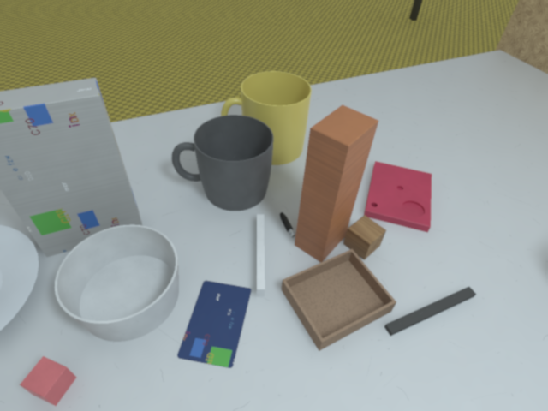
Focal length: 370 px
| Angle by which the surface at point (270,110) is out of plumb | 0 degrees |
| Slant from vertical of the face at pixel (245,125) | 0 degrees |
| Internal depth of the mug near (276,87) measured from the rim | 9.1 centimeters |
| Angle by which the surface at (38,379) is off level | 0 degrees |
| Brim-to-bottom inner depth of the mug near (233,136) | 8.3 centimeters |
